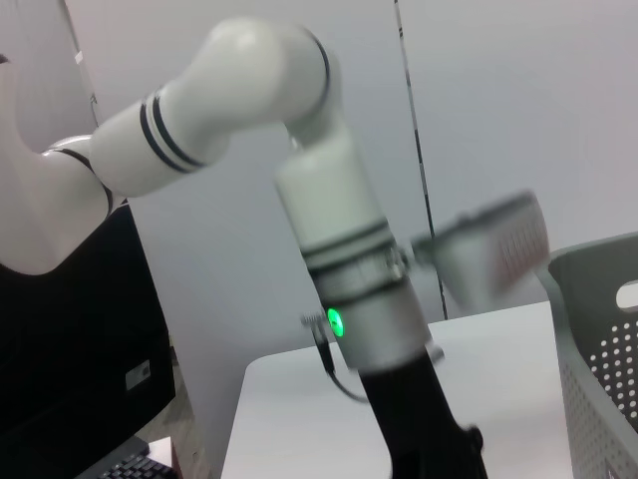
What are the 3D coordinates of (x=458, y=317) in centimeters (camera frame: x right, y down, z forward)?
(19.5, 10.9, 88.5)

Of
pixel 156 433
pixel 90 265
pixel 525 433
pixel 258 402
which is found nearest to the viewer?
pixel 525 433

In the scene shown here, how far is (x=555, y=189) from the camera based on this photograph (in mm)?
814

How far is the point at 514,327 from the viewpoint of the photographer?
0.778 m

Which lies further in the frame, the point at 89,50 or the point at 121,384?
the point at 121,384

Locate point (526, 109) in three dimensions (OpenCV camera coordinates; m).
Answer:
(0.258, -0.171, 0.777)

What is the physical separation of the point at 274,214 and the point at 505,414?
38.9 centimetres

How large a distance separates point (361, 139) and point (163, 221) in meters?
0.289

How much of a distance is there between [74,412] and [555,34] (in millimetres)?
808

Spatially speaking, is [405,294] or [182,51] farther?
[182,51]

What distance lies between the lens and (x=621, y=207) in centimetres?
81.8

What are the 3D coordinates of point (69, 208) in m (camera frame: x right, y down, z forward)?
(-0.183, -0.025, 0.435)

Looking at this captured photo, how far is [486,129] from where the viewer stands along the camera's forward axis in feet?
2.583

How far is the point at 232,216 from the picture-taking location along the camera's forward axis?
2.692 ft

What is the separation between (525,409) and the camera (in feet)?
2.011

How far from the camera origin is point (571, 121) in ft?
2.558

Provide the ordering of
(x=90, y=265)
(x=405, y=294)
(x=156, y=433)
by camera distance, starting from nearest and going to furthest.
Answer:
(x=405, y=294) → (x=90, y=265) → (x=156, y=433)

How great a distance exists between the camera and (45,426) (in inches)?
32.08

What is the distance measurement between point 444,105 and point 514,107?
0.090 metres

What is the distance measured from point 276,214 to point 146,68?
247mm

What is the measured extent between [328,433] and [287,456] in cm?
5.1

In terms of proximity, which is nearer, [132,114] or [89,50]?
[132,114]

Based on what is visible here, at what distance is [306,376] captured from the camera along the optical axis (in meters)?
0.775
